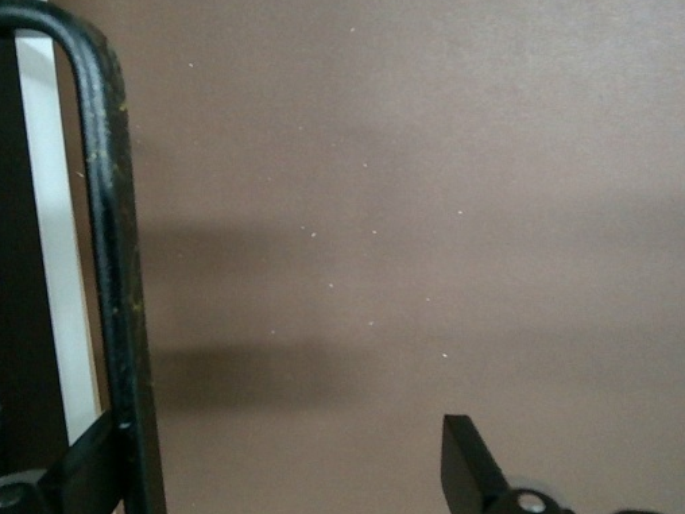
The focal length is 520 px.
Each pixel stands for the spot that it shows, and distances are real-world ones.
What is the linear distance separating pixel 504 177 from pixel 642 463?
0.611 ft

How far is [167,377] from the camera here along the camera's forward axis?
0.977 feet

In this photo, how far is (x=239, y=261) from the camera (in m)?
0.283

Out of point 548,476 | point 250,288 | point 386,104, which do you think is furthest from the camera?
point 548,476

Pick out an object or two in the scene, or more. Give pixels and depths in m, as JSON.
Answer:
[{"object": "handle", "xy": [104, 255], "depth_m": 0.123}]

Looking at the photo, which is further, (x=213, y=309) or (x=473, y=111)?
(x=213, y=309)

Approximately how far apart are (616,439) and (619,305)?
3.15 inches

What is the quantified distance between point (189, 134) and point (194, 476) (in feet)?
0.660

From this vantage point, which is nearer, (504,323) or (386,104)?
(386,104)

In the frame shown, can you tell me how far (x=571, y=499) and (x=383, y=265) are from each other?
181 millimetres

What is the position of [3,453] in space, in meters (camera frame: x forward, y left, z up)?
(0.130, 0.087, -0.050)

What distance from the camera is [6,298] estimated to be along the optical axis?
0.134 metres

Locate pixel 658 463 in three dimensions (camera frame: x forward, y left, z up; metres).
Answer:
(0.308, -0.182, -0.119)

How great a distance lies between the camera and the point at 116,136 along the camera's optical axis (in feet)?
0.400

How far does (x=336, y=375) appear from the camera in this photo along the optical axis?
0.297 m

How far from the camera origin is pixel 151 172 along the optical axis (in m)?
0.273

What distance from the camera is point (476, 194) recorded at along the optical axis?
10.82 inches

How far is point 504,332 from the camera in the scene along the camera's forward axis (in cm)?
29.1
